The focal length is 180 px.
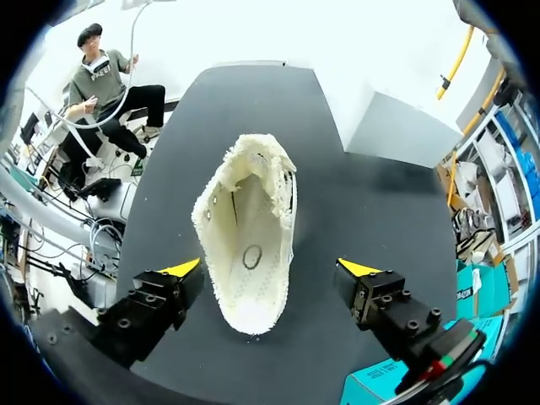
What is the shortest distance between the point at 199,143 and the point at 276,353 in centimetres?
36.5

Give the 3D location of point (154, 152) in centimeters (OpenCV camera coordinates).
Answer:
(-23.5, -9.9, 29.6)

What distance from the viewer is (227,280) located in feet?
0.595

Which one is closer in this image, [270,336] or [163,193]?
[270,336]

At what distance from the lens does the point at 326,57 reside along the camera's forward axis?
1.098 feet

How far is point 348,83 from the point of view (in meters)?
0.251

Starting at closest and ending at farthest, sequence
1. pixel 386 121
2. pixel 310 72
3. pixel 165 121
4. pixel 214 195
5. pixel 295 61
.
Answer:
pixel 214 195, pixel 386 121, pixel 310 72, pixel 295 61, pixel 165 121

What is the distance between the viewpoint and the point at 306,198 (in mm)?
263

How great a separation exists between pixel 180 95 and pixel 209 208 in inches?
70.20

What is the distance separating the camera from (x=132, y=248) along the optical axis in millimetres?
214

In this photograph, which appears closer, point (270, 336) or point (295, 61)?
point (270, 336)

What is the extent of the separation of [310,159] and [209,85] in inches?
14.40

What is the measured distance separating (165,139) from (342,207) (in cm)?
36.2

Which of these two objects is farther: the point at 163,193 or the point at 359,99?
the point at 163,193

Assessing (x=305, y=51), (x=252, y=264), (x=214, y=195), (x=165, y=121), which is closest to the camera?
(x=214, y=195)

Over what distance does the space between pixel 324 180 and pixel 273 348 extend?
0.261 meters

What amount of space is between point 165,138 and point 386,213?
1.480 feet

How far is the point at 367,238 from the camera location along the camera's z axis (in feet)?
0.783

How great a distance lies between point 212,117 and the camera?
33.7 centimetres

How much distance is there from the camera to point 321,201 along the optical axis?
26.3 centimetres

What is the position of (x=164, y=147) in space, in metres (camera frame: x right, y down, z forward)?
(-0.216, -0.109, 0.301)

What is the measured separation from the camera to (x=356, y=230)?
0.244 m

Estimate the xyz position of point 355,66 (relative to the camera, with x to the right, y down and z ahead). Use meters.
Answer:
(0.145, -0.231, 0.212)
